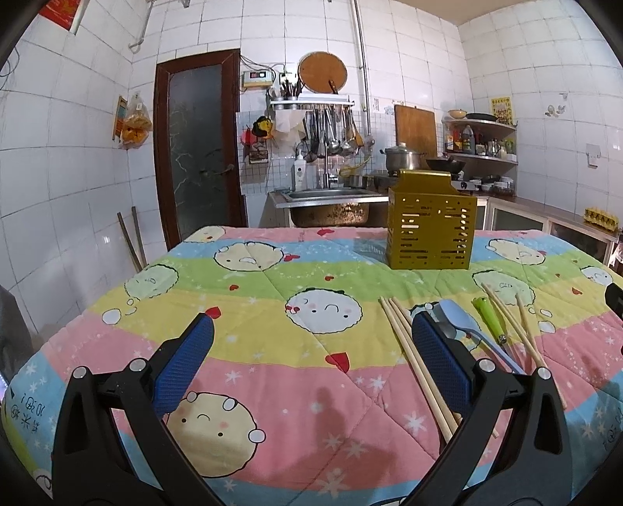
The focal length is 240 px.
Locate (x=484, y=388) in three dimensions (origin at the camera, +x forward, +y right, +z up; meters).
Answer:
(0.048, 0.051, -0.041)

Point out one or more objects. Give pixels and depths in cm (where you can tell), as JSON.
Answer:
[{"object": "gold slotted utensil holder", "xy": [430, 230], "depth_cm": 36.0}, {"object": "colourful cartoon quilt", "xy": [273, 280], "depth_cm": 36.2}, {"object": "blue spoon", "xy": [465, 323], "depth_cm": 22.5}, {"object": "dark door", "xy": [199, 148], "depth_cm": 145.5}, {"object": "sink", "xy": [327, 195]}]

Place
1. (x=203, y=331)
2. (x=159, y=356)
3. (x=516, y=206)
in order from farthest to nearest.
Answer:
(x=516, y=206)
(x=203, y=331)
(x=159, y=356)

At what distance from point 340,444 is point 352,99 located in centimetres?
191.9

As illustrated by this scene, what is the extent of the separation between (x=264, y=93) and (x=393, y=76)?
107.4 cm

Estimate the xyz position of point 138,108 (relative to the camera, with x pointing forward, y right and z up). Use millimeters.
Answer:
(1107, -1179, 949)

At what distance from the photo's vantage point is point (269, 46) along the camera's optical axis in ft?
4.212

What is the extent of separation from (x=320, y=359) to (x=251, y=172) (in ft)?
5.122

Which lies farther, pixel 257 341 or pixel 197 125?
pixel 197 125

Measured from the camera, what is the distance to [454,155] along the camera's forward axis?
1.778 metres

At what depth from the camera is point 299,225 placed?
130.3 centimetres

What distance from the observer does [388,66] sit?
151.1cm

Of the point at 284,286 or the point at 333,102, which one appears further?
the point at 333,102

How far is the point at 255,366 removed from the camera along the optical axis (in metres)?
0.201

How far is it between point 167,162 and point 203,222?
1.739 ft

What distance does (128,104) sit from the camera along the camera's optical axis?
113.3cm

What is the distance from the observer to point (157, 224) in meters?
1.525

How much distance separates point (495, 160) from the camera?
152.7 centimetres
